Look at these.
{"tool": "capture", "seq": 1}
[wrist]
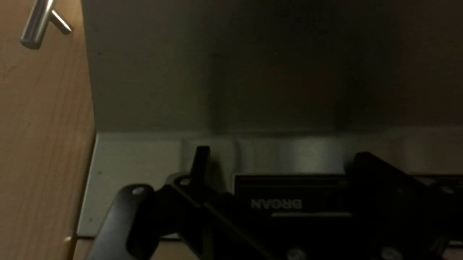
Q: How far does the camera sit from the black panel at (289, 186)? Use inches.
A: 6.2 in
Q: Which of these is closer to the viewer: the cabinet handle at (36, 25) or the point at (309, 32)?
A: The point at (309, 32)
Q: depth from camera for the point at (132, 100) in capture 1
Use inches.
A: 6.3 in
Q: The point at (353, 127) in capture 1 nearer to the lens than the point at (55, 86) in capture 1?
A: Yes
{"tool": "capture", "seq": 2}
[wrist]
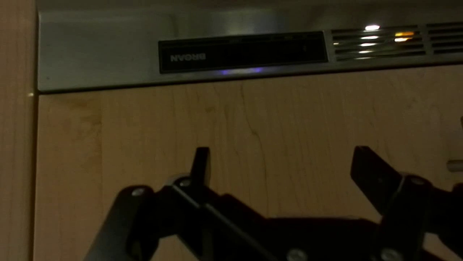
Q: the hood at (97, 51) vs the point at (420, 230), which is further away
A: The hood at (97, 51)
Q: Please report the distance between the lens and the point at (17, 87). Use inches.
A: 8.4 in
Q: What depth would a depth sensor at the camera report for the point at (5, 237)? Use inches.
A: 7.5 in
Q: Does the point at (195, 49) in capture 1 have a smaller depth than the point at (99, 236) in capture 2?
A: No
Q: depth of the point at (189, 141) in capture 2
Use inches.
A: 8.3 in
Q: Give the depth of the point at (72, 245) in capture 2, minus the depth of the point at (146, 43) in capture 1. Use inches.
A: 2.3 in
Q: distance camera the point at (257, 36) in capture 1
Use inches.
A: 5.0 in
